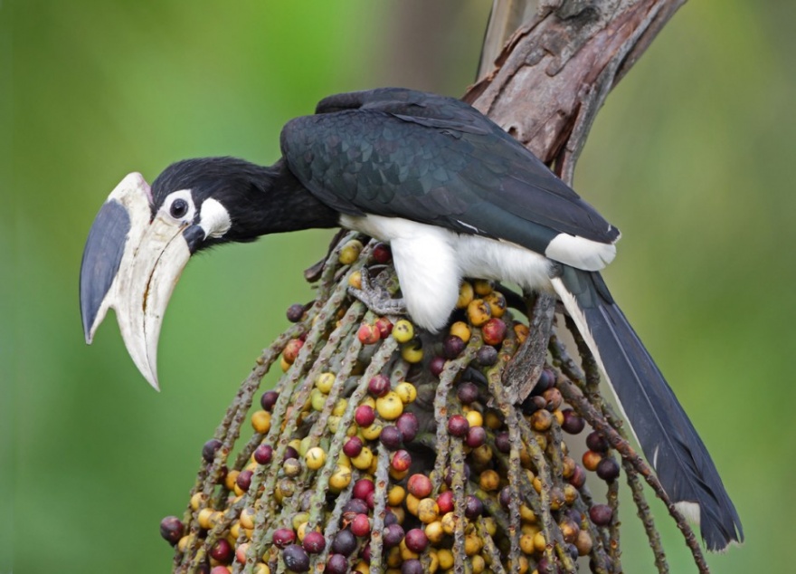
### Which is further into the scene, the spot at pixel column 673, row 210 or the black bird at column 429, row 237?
The spot at pixel column 673, row 210

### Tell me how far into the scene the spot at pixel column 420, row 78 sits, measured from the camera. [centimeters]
164.8 cm

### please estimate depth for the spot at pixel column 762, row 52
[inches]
63.5 in

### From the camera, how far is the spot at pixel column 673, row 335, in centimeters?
162.9 cm

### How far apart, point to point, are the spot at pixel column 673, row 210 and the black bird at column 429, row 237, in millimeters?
416 mm

